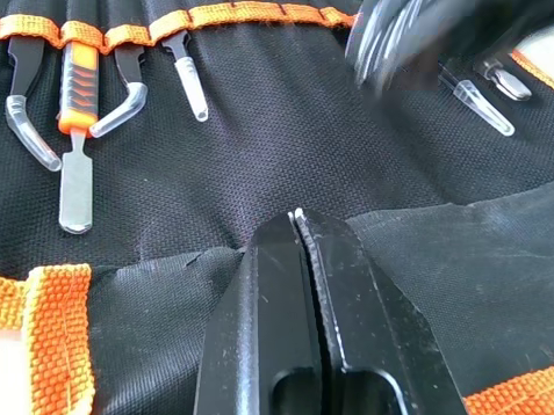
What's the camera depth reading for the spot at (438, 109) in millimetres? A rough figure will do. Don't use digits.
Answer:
one hundred forty-six millimetres
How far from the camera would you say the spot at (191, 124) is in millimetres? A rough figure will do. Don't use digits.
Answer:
one hundred twenty-three millimetres
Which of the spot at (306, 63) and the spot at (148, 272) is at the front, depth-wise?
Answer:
the spot at (148, 272)
